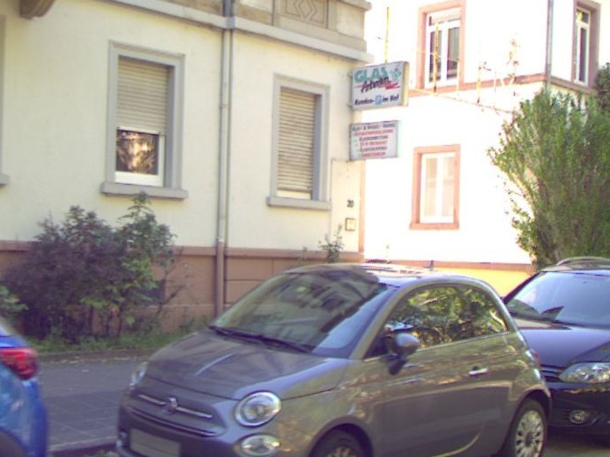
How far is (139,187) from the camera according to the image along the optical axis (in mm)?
11493

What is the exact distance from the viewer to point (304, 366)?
519 centimetres

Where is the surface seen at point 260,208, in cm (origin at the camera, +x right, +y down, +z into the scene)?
(-72, -30, 1371)

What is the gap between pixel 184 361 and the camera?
5.47m

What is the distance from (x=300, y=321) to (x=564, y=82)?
16396 mm

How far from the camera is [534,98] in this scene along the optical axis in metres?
20.4

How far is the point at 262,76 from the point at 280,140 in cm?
111

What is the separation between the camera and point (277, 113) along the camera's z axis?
1396cm

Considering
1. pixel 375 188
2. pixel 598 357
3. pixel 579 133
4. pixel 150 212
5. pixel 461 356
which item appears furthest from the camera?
pixel 375 188

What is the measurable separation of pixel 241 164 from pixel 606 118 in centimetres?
925

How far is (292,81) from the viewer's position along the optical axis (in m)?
14.3

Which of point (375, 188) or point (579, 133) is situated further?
point (375, 188)

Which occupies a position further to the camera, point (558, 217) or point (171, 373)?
point (558, 217)

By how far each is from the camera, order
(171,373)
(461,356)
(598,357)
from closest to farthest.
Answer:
(171,373), (461,356), (598,357)

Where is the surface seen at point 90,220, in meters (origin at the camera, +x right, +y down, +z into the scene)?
(-2.63, -0.11, 10.60)

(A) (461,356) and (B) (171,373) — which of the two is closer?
(B) (171,373)

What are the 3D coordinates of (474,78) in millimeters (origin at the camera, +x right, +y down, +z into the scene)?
(3848, -3356, 21475)

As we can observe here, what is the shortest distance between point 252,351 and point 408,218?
57.3ft

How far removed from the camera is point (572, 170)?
63.0 feet

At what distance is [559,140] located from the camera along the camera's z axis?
1912 centimetres

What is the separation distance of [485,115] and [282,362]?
55.6 ft

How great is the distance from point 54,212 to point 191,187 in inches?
91.8

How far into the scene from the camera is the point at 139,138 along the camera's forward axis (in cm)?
1388
